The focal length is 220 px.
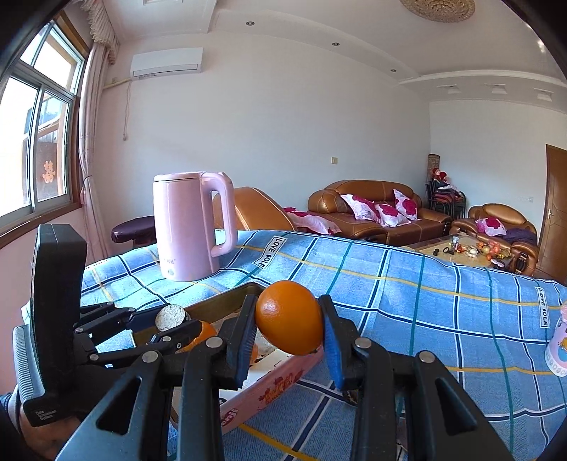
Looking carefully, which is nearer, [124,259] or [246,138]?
[124,259]

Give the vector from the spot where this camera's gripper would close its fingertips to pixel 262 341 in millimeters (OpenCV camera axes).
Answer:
(-32, 89, 132)

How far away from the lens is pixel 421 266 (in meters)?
0.347

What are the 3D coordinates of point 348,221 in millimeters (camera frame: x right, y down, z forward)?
(611, -220, 2057)

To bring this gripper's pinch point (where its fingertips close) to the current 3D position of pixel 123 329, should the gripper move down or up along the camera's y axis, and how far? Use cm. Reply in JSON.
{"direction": "down", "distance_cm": 4.1}

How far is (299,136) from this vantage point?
237.1cm

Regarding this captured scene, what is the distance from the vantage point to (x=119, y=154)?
1.591 m

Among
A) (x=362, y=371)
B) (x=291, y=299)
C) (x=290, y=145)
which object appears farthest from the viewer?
(x=290, y=145)

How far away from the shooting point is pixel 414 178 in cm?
335.1

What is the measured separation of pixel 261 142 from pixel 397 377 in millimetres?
2480

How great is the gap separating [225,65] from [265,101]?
672 millimetres

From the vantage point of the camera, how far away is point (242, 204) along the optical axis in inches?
49.12

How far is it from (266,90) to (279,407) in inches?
106.29

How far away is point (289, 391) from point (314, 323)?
0.485 feet

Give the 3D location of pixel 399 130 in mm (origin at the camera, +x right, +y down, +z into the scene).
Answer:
(1938, -1937, 2976)

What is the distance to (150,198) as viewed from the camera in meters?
1.892

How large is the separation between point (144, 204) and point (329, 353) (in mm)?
2369

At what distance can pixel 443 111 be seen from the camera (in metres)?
2.867

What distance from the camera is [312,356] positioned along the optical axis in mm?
210

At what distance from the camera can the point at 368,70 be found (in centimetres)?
243.2

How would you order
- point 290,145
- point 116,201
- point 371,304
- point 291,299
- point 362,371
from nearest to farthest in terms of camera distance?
point 362,371, point 291,299, point 371,304, point 116,201, point 290,145

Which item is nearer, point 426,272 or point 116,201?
point 426,272

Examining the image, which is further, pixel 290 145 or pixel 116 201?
pixel 290 145

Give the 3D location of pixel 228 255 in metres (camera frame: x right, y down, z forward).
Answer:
(-0.135, 0.026, 0.498)

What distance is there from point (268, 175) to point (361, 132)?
155.4 cm

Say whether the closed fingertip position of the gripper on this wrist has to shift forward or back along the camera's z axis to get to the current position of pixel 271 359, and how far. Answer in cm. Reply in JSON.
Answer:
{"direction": "forward", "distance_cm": 10.1}

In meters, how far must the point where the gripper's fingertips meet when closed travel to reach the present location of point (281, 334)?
0.035
